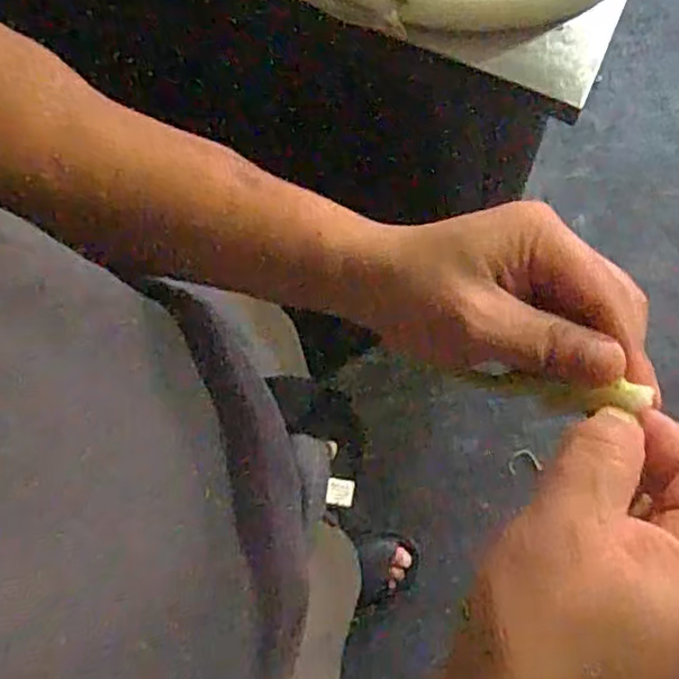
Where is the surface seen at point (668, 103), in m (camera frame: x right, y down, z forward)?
(0.696, -0.500, 1.333)

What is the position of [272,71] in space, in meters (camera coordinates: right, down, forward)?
(-0.059, -0.250, 0.646)

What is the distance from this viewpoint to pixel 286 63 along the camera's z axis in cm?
63.7

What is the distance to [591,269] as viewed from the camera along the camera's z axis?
251 mm

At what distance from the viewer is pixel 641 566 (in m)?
0.205

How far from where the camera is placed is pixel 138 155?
316 mm

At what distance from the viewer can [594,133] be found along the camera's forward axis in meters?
1.363

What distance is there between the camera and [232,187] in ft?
1.021

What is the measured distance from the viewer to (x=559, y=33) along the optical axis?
564 mm

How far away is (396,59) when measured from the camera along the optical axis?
0.594 meters

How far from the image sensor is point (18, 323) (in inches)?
10.59
